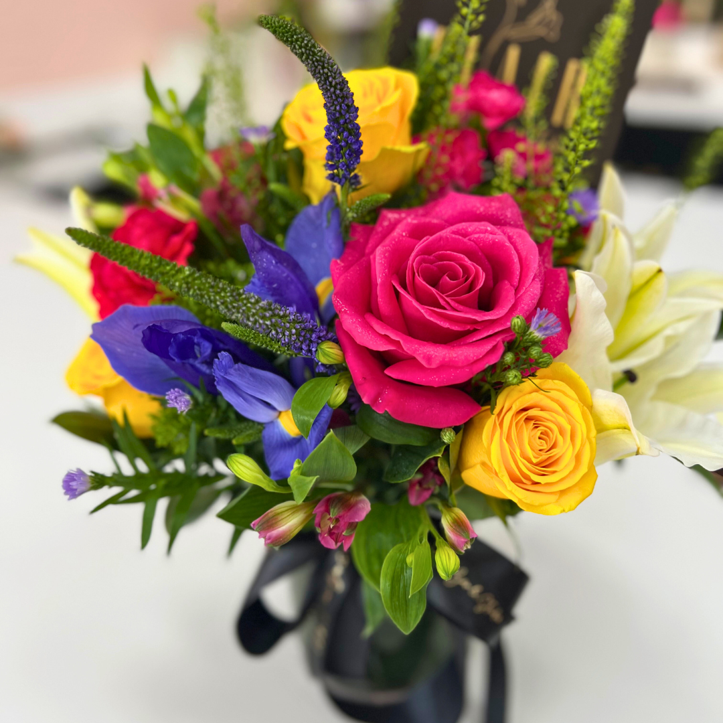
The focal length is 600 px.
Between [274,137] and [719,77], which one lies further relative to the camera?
[719,77]

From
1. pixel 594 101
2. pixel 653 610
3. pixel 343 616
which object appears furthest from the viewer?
pixel 653 610

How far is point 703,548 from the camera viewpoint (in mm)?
625

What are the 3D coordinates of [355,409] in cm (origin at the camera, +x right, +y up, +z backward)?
(0, -3, -31)

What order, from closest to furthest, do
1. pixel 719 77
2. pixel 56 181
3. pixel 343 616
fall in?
pixel 343 616 < pixel 56 181 < pixel 719 77

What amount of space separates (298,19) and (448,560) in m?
0.45

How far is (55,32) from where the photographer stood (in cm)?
222

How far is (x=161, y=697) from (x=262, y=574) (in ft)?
0.53

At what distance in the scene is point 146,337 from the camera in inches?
11.4

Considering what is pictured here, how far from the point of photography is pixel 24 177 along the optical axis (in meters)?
1.29

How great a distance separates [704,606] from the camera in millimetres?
579

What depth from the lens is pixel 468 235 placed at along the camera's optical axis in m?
0.29

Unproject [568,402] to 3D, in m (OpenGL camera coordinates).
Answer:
(0.10, -0.02, -0.28)

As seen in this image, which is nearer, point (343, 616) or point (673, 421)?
point (673, 421)

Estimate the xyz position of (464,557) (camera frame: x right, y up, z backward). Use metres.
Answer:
(0.07, -0.14, -0.43)

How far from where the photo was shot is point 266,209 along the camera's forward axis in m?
0.42

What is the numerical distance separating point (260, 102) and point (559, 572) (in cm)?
176

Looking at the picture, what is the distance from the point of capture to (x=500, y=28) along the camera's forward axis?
46cm

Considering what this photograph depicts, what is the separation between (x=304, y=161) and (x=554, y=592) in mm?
483

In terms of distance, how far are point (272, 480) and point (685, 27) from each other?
247 centimetres

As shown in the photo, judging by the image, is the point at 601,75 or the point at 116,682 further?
the point at 116,682

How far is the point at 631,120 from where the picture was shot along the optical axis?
1.65 meters

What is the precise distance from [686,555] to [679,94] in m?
1.52
